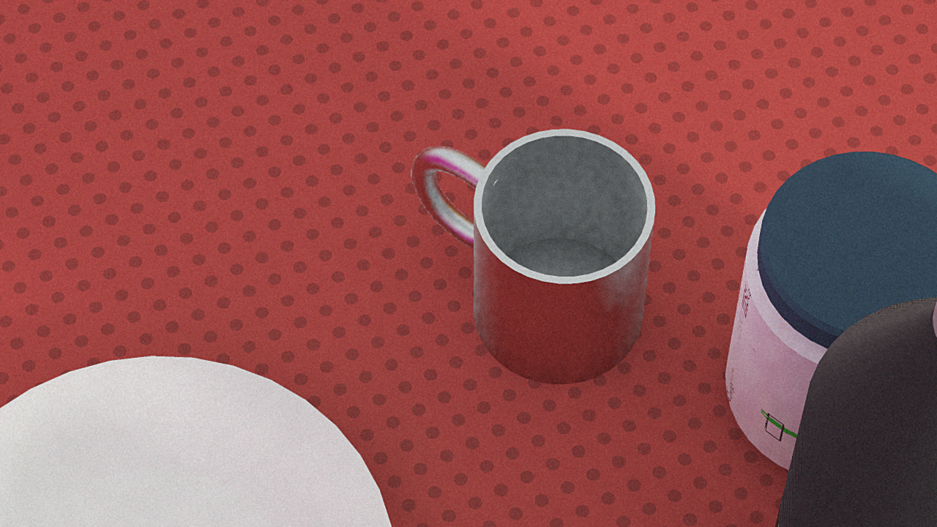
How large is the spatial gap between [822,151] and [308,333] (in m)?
0.23

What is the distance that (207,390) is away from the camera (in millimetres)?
1032

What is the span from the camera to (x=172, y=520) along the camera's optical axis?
3.343 feet

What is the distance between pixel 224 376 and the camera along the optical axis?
1.03 meters

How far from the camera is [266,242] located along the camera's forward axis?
1088mm

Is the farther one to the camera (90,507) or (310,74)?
(310,74)

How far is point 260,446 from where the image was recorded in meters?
1.03

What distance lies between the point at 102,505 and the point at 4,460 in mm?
42

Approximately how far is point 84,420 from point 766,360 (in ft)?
0.88

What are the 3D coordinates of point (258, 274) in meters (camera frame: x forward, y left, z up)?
(1.080, 0.087, -0.005)

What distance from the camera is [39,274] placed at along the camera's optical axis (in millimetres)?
1080

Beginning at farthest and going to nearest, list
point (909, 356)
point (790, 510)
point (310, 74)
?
1. point (310, 74)
2. point (790, 510)
3. point (909, 356)

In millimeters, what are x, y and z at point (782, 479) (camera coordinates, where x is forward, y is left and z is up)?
(1032, -124, -86)

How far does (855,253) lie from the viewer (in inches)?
37.41

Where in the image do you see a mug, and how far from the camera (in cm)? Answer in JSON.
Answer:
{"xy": [553, 230], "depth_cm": 107.9}

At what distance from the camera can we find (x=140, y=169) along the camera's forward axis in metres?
1.11

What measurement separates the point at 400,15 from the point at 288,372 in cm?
18.3

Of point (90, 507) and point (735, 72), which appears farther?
point (735, 72)
